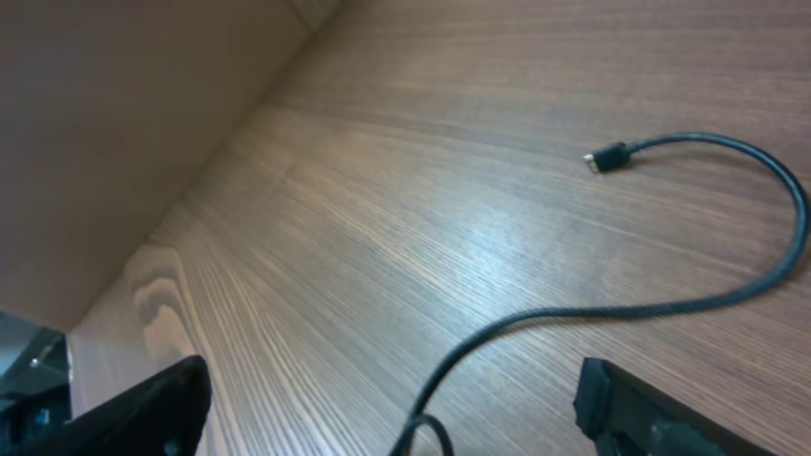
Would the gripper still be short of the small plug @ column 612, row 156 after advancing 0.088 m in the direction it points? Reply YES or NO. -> YES
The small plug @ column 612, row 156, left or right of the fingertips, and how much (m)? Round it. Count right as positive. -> 0.15
